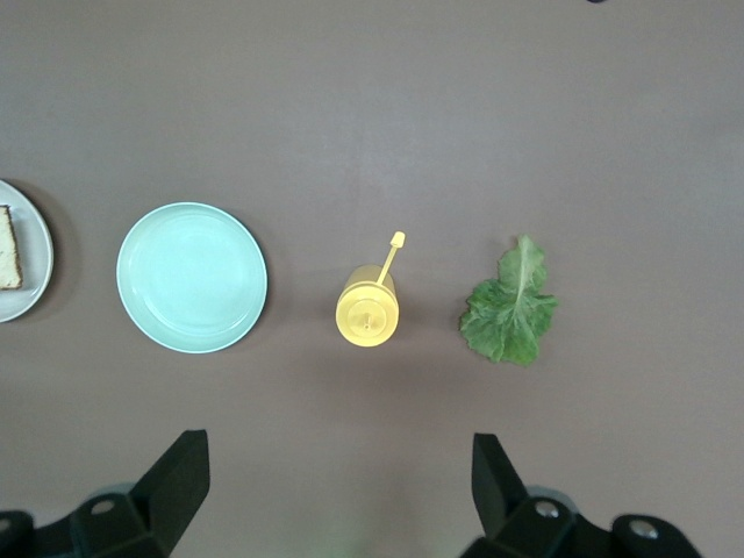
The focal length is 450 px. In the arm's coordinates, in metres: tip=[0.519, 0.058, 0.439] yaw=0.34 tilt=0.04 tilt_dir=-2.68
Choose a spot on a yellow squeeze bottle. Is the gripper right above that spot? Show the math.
Yellow squeeze bottle: pixel (367, 302)
Where the gripper would land: (371, 309)
Offset right in the picture ≈ -0.004 m
Offset up in the picture ≈ 0.007 m
Picture right, in the arm's axes = (cos(yaw), sin(yaw)) = (cos(0.34), sin(0.34)) = (0.943, 0.333)
Picture up, in the arm's axes = (-sin(yaw), cos(yaw)) = (-0.333, 0.943)
Move = offset right × picture right + offset up × picture up = -0.004 × (0.943, 0.333) + 0.007 × (-0.333, 0.943) = (-0.006, 0.005) m
Target = tip + move = (0.519, 0.058) + (-0.006, 0.005) = (0.513, 0.063) m
Length of the move = √((-0.006)² + 0.005²) = 0.008 m
Lined up (within 0.02 m)? 0.008 < 0.02, so yes
